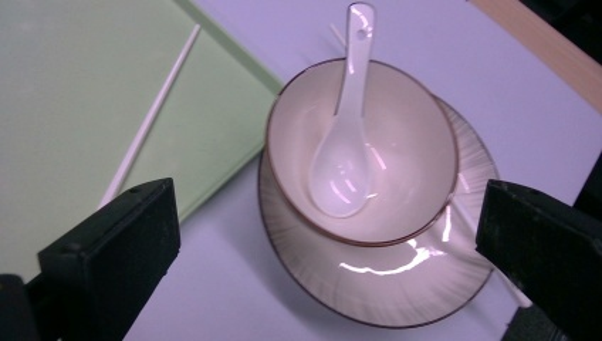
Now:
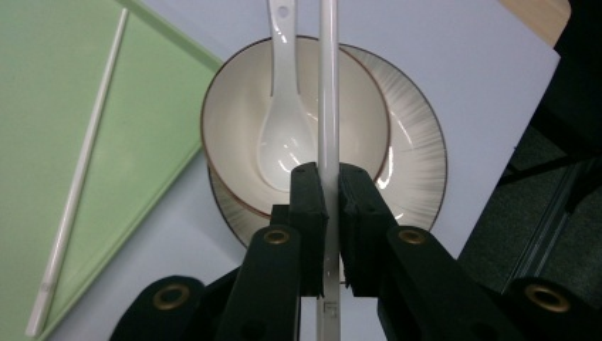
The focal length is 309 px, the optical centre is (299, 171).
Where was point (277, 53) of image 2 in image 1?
[349, 73]
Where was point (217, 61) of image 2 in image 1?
[277, 82]
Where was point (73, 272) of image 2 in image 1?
hidden
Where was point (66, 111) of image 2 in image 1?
[123, 107]
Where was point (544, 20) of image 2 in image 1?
[590, 92]
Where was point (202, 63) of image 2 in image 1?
[261, 82]
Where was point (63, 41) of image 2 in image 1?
[135, 45]
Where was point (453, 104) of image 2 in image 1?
[504, 157]
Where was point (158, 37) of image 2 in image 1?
[223, 54]
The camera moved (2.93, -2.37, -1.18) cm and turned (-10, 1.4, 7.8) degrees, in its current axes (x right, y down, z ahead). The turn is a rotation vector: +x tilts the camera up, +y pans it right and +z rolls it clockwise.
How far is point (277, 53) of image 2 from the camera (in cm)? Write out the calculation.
Same point in image 1: (349, 73)
Lens distortion: small
Without the rotation = (349, 73) rotated by (10, -1.4, -7.8) degrees = (326, 4)
Parallax in x = 326 - 277 = 49 px
Pixels from centre = 326 - 299 = 27 px
Depth = (focal length * move right - pixels from centre * move ahead) / parallax = (309 * 2.93 - 27 * (-1.18)) / 49 = (905.37 - (-31.86)) / 49 = 937.23 / 49 = 19.1 cm
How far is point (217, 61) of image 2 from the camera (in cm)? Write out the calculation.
Same point in image 1: (277, 82)
Lens distortion: small
Without the rotation = (277, 82) rotated by (10, -1.4, -7.8) degrees = (251, 24)
Parallax in y = 24 - 61 = -37 px
Pixels from centre = 24 - 171 = -147 px
Depth = (focal length * move down - pixels from centre * move ahead) / parallax = (309 * (-2.37) - (-147) * (-1.18)) / (-37) = (-732.33 - 173.46) / (-37) = -905.79 / (-37) = 24.5 cm
